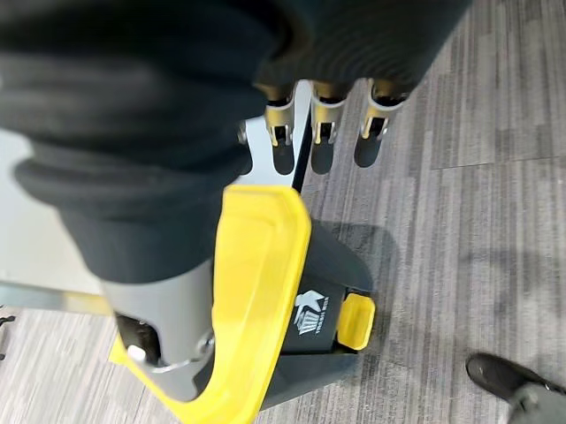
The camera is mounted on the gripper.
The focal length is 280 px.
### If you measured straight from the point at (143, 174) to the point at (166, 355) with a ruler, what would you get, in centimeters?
5.9 cm

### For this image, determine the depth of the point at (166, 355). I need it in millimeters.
84 mm

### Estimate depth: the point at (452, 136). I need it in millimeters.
651 mm

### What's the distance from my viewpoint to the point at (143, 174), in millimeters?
52 mm

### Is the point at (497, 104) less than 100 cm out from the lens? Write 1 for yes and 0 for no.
1

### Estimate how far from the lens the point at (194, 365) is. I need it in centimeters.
9.3 cm

